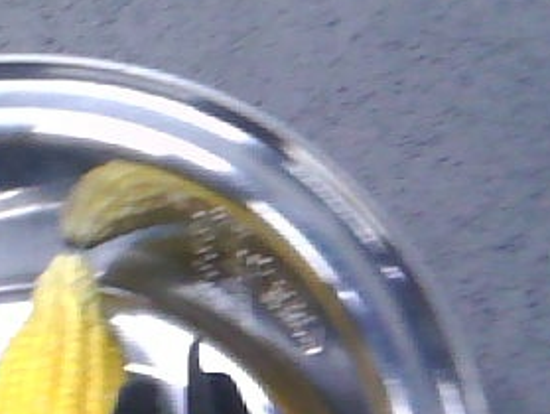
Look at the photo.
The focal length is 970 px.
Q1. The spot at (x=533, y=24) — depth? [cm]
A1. 44.9

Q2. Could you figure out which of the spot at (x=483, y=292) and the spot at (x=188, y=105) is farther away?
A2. spot at (x=483, y=292)

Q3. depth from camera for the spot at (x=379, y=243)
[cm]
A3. 21.9

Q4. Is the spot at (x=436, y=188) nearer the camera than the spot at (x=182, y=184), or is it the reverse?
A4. spot at (x=182, y=184)

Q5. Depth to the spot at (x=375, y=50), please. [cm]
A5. 44.2

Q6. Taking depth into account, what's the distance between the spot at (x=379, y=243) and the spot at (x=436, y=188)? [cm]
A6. 18.4

